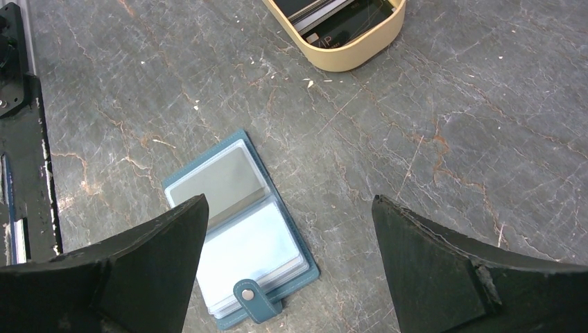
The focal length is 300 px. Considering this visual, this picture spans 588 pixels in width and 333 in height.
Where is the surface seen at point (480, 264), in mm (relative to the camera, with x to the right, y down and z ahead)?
(42, 21, 66)

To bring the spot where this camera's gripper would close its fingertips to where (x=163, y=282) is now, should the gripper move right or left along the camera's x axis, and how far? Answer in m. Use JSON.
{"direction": "left", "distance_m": 0.041}

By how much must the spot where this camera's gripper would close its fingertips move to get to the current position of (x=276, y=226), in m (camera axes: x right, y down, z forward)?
(-0.012, 0.034, 0.108)

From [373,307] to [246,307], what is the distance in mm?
100

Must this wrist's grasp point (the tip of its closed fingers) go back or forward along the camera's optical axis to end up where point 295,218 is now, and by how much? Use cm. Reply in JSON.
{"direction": "forward", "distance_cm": 12.0}

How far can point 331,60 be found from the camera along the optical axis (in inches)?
10.12

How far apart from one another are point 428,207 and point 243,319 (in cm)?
18.2

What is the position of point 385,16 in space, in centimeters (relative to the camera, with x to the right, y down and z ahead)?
(8.6, -13.9, 27.5)

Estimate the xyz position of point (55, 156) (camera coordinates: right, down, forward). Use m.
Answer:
(-0.299, -0.014, 0.375)

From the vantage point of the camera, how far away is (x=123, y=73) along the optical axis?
0.38 meters

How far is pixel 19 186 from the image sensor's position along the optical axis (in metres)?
0.38

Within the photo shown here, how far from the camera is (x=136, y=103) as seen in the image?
35.7cm

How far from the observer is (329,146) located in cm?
27.6

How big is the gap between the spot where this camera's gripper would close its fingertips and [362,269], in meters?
0.13

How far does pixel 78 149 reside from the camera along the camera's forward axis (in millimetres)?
367

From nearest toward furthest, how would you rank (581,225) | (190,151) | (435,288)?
(435,288), (581,225), (190,151)

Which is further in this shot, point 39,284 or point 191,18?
point 191,18

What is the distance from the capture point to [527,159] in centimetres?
22.8

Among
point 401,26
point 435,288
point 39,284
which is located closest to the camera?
point 39,284

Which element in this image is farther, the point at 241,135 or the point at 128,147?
the point at 128,147

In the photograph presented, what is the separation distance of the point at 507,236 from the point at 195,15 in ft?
1.28

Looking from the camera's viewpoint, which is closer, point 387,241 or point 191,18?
point 387,241

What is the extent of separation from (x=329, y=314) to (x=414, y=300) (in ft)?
0.53

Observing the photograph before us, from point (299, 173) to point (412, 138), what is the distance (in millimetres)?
104

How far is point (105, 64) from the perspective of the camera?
0.39 metres

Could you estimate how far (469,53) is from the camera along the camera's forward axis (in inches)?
10.21

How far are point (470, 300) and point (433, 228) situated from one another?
0.03 m
